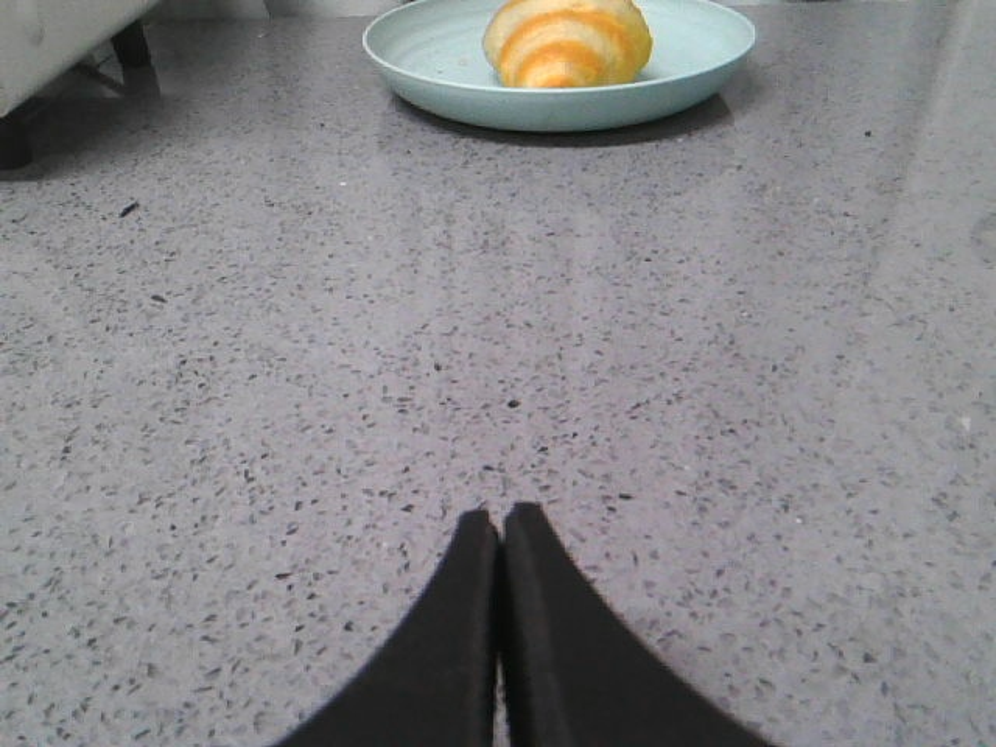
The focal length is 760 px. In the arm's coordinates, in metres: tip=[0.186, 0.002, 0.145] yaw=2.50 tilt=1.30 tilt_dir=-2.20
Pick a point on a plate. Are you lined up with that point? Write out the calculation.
Plate: pixel (436, 63)
Where the gripper would land if it went straight down: (519, 711)
Offset right in the image ~ -0.035 m
Offset up in the image ~ 0.379 m
Image right, in the arm's axes = (cos(yaw), sin(yaw)) = (cos(2.50), sin(2.50)) = (-0.801, 0.598)
Image up, in the arm's axes = (-sin(yaw), cos(yaw)) = (-0.598, -0.801)
Move = offset right * image right + offset up * image up = -0.035 * (-0.801, 0.598) + 0.379 * (-0.598, -0.801) = (-0.199, -0.325) m
New position = tip + move = (0.186, 0.002) + (-0.199, -0.325) = (-0.013, -0.323) m
Length of the move = sqrt((-0.199)**2 + (-0.325)**2) = 0.381 m
Lined up (within 0.02 m)? 0.381 >= 0.02, so no
